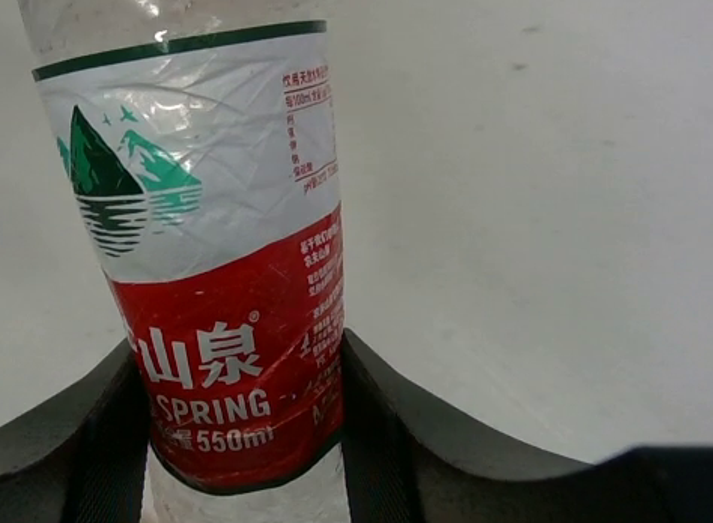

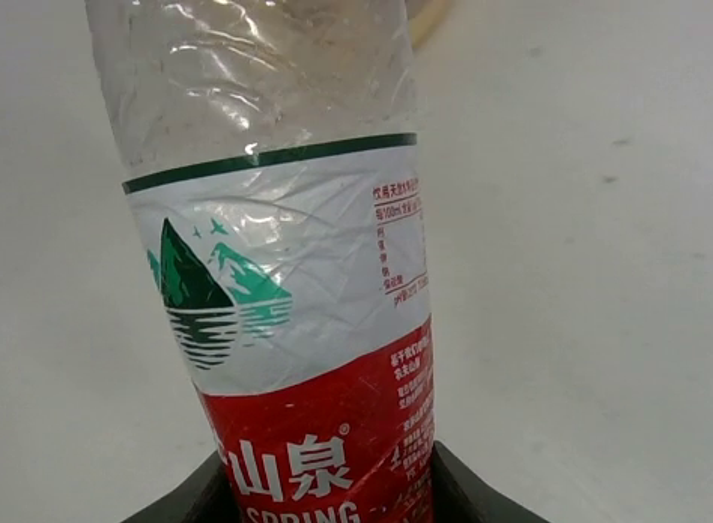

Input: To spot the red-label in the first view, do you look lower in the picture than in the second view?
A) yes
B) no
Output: B
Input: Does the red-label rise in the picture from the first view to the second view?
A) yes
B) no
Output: B
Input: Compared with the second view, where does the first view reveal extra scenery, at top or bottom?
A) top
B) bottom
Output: B
